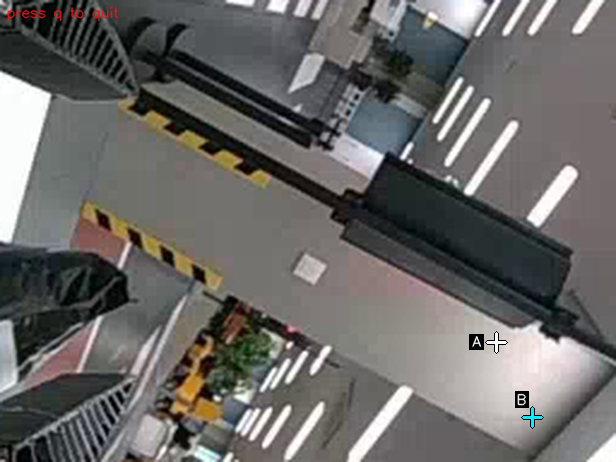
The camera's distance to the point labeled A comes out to 8.2ft.
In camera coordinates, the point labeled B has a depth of 8.4ft.
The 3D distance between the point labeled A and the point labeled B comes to 1.5ft.
